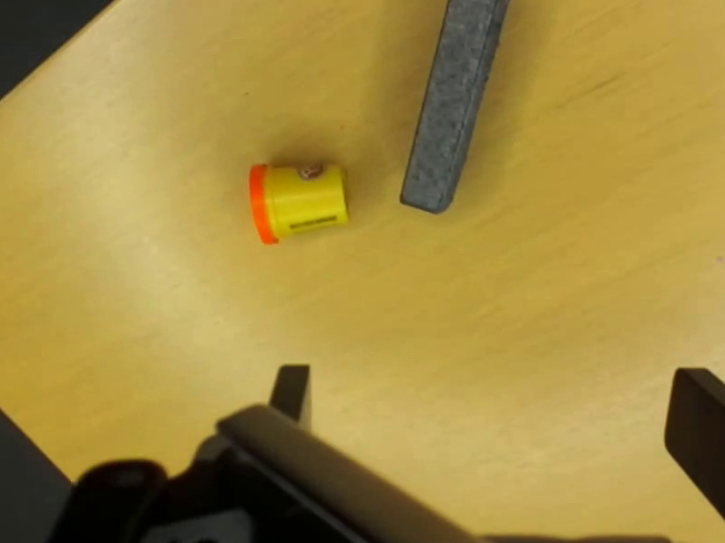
(1) the depth at point (x=147, y=196)?
A: 5 centimeters
B: 11 centimeters
C: 23 centimeters
D: 48 centimeters
Solution: D
(2) Please report the distance between the lens and point (x=242, y=21).
A: 78 centimeters
B: 145 centimeters
C: 42 centimeters
Solution: C
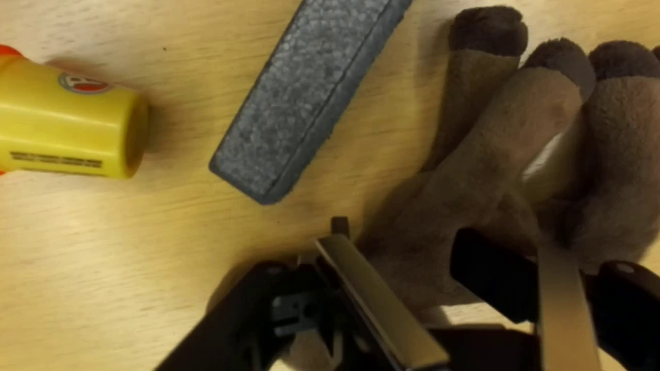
(3) the depth at point (x=391, y=186)?
A: 31 centimeters
B: 12 centimeters
C: 51 centimeters
D: 19 centimeters
Solution: D
(4) Please report the distance between the lens and point (x=582, y=35).
A: 35 centimeters
B: 9 centimeters
C: 69 centimeters
D: 18 centimeters
Solution: D
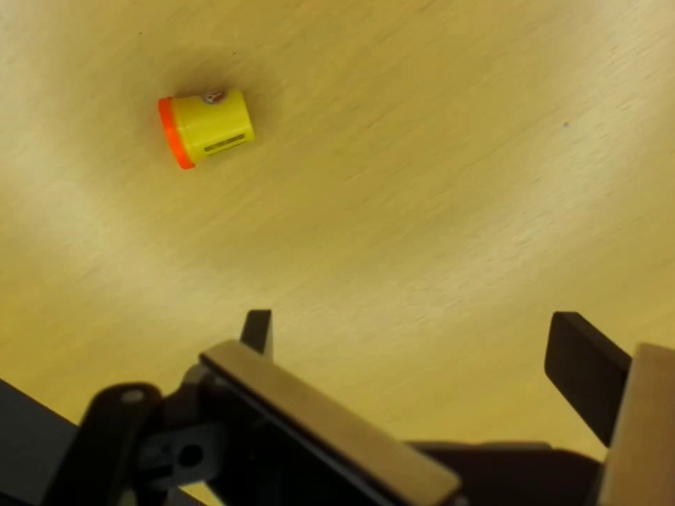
(5) the depth at point (x=306, y=360)?
A: 52 centimeters
B: 97 centimeters
C: 347 centimeters
D: 184 centimeters
Solution: A
(6) Please report the distance between the lens and point (x=432, y=309).
A: 26 centimeters
B: 14 centimeters
C: 94 centimeters
D: 49 centimeters
Solution: D
